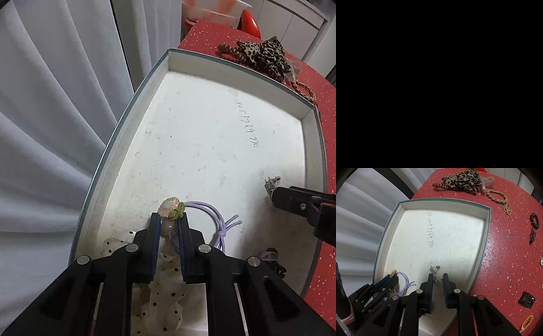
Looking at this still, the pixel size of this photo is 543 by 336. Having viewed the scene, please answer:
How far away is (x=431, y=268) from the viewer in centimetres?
13.9

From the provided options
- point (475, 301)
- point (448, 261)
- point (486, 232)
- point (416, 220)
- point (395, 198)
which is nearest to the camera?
point (475, 301)

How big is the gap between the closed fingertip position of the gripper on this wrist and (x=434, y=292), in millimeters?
28

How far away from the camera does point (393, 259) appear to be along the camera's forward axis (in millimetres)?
176

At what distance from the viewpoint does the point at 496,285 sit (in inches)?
4.04

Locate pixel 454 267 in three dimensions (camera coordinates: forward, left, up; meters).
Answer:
(0.127, -0.028, -0.018)

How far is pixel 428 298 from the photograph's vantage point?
0.068 meters

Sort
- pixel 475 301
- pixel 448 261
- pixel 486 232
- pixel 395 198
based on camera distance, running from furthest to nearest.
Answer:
pixel 395 198
pixel 448 261
pixel 486 232
pixel 475 301

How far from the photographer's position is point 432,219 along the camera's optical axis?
151 millimetres

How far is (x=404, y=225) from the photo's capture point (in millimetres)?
177

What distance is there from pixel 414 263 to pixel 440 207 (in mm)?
125

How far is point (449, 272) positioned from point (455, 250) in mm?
38

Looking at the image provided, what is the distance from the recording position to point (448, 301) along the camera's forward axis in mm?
66

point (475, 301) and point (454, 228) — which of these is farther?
point (454, 228)

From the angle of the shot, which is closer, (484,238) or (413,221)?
(484,238)

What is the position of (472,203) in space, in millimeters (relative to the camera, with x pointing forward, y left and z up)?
(98, -57, 85)

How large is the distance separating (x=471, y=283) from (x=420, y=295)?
0.066m

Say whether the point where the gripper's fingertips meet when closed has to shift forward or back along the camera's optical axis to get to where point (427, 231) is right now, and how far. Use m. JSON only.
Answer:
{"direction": "forward", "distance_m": 0.022}

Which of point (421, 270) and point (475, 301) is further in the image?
point (421, 270)

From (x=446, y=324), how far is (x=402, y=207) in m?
0.298

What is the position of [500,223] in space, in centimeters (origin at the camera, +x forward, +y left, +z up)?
(10.9, -12.3, 6.3)

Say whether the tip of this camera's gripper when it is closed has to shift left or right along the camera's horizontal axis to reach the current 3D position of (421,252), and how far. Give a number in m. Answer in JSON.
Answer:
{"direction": "left", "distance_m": 0.032}

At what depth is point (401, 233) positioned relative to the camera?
176mm

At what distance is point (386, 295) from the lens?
10.8cm

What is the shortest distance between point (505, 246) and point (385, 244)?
26.5 centimetres

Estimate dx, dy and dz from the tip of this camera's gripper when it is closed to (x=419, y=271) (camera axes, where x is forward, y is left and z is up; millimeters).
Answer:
(18, 36, 9)
